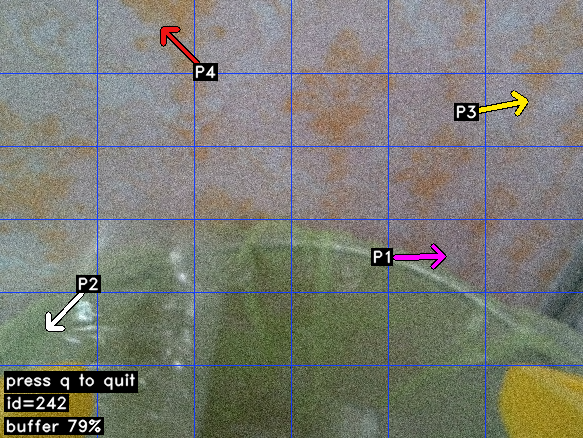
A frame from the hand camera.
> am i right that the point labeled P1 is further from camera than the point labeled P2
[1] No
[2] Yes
[2] Yes
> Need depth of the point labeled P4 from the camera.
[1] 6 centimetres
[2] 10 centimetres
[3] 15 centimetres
[3] 15 centimetres
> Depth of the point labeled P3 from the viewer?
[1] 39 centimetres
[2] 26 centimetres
[2] 26 centimetres
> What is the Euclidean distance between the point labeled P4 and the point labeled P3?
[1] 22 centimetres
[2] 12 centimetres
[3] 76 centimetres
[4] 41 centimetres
[1] 22 centimetres
